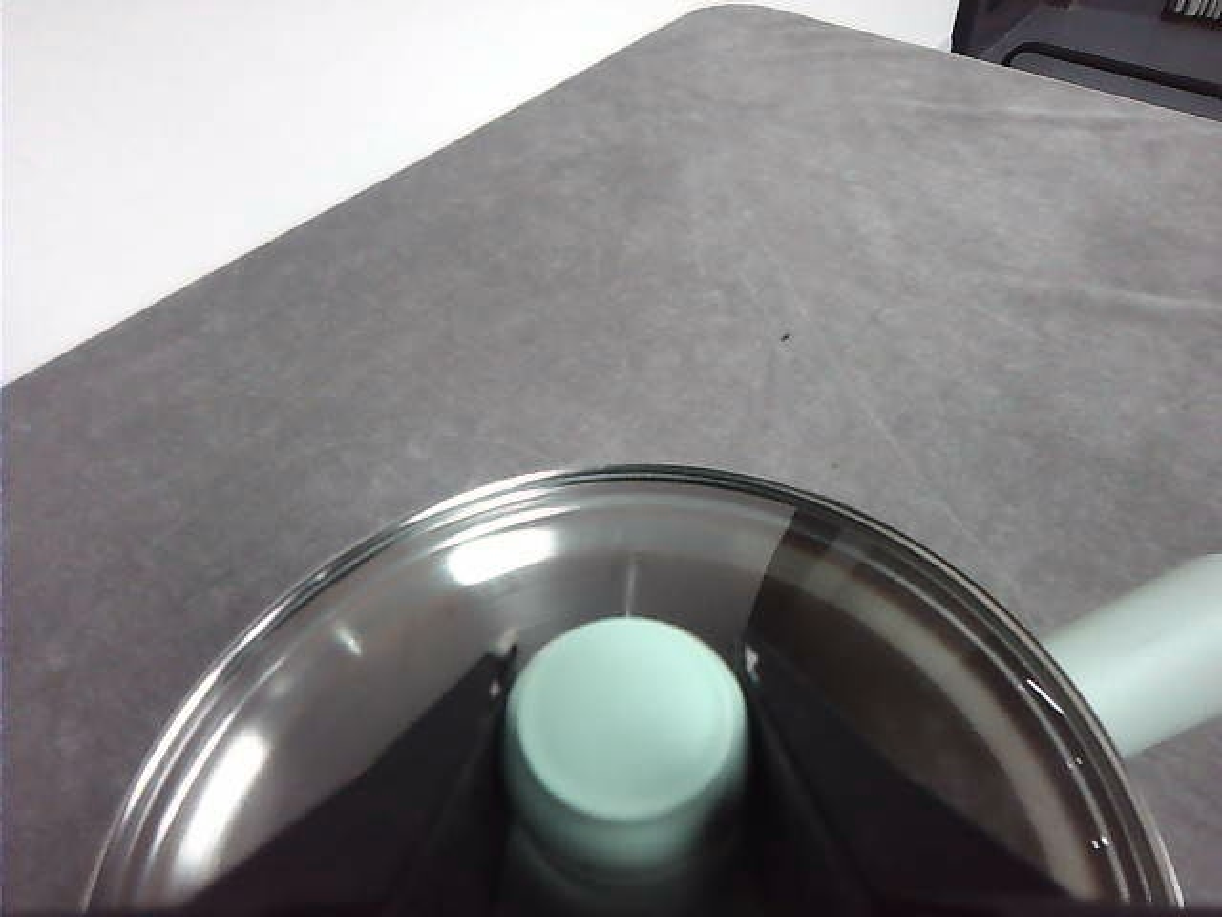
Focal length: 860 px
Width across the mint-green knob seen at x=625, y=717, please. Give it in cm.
2.7 centimetres.

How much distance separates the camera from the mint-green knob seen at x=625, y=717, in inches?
4.0 inches.

